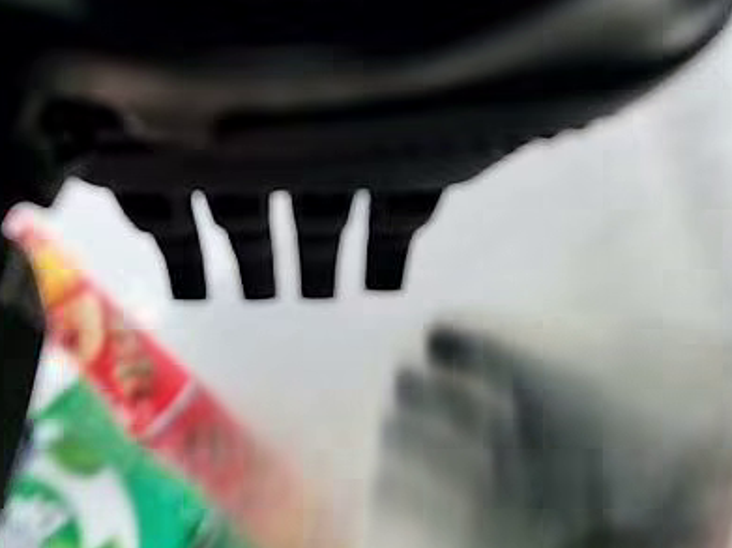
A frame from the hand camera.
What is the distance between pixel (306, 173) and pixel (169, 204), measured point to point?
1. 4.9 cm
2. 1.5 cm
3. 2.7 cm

3

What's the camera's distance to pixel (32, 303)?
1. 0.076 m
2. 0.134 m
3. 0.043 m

1

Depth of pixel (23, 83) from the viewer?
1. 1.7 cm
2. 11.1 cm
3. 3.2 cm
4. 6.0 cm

4

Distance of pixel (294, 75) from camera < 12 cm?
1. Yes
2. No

1

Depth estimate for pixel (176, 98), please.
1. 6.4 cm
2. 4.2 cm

1

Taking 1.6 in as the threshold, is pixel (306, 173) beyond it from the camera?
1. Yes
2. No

1

